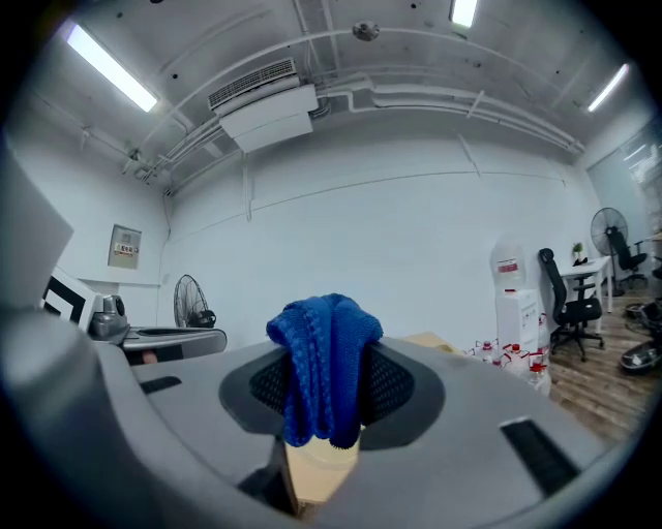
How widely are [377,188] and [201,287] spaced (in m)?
2.433

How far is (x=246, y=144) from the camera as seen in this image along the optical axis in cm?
153.6

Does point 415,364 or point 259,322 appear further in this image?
point 259,322

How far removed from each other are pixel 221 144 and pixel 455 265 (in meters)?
3.363

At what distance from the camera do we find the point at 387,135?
5.130ft

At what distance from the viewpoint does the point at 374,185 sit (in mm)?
1469

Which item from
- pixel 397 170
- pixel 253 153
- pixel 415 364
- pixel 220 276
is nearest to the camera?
pixel 415 364

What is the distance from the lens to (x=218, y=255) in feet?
5.556

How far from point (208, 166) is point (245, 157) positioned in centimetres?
74.0

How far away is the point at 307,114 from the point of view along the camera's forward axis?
131.2cm

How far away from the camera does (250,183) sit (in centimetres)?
179.8

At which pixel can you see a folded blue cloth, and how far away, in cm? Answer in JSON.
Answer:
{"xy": [323, 359], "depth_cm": 8.4}

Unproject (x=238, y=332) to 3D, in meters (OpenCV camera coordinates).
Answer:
(-1.050, 0.801, 1.482)

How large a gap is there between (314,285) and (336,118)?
2.247 metres

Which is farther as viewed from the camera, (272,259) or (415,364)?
(272,259)

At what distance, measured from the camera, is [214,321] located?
116.6cm

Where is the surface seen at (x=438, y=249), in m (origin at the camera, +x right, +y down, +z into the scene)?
(0.931, -0.090, 1.254)

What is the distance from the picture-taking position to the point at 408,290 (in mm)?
1251
